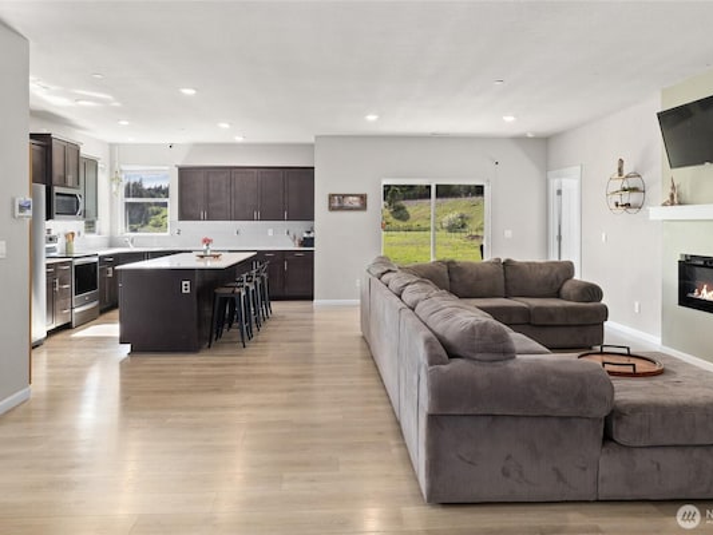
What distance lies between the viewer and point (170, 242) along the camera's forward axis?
35.4 feet

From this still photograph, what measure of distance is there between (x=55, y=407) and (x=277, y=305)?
18.4 feet

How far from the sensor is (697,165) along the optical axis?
18.4 feet

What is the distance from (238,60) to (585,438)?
13.8 feet

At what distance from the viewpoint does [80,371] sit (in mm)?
5344

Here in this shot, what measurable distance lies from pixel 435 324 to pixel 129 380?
3.06m

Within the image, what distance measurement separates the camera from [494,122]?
326 inches

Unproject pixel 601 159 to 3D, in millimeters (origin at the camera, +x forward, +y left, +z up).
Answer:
(7912, -3292, 1448)

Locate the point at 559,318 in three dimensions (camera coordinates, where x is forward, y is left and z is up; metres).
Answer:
(6.07, -2.10, -0.53)

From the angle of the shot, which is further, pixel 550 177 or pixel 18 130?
pixel 550 177

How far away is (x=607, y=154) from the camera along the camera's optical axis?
25.4 ft

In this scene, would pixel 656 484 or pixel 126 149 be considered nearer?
pixel 656 484

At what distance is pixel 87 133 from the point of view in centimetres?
946

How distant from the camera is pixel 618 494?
269cm

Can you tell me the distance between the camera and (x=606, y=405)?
2648 mm

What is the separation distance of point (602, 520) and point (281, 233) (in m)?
8.84

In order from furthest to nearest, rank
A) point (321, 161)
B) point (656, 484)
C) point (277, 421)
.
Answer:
point (321, 161) → point (277, 421) → point (656, 484)

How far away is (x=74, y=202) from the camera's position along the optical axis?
8.13 m

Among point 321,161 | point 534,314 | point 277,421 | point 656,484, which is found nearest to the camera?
point 656,484

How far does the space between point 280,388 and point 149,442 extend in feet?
4.44

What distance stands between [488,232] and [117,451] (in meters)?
7.58

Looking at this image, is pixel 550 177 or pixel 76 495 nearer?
pixel 76 495

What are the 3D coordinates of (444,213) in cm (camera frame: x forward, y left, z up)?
(987, -148, 91)
